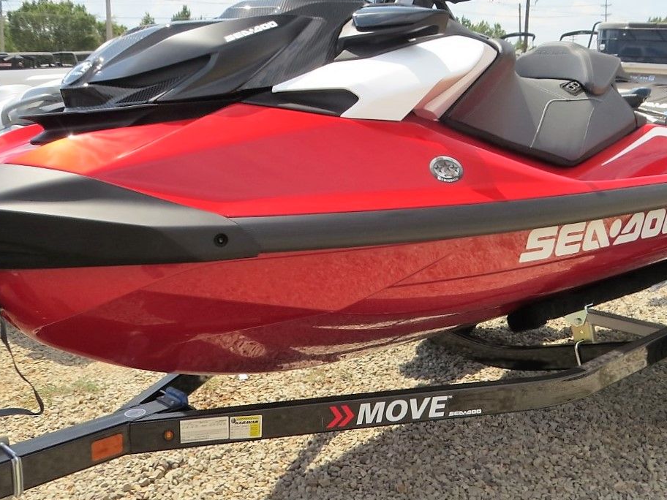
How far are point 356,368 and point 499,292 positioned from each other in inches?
54.9

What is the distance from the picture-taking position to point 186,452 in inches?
111

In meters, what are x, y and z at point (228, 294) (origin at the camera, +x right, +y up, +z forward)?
(-0.24, -0.10, 1.79)

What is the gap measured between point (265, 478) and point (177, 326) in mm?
1013

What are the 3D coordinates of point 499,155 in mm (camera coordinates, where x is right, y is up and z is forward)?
(462, 263, 2142)

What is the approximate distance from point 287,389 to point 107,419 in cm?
143

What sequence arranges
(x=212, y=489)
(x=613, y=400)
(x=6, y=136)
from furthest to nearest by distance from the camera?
(x=613, y=400)
(x=212, y=489)
(x=6, y=136)

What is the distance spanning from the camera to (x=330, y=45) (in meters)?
1.99

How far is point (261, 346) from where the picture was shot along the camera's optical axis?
6.51ft

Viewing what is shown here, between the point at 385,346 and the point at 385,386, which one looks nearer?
the point at 385,346

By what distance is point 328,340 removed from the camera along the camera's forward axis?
2066 mm

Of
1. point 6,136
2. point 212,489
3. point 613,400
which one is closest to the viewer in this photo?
point 6,136

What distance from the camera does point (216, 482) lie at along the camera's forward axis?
261 centimetres

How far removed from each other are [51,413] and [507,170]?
209 cm

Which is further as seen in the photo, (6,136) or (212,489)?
(212,489)

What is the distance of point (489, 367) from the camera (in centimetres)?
346

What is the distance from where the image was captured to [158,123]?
70.3 inches

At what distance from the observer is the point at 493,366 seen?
3092mm

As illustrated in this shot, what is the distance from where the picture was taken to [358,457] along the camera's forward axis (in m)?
2.78

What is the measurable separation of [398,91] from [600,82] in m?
1.00

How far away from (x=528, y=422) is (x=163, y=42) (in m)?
2.02

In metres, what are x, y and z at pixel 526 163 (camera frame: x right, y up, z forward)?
(0.55, 0.25, 2.21)
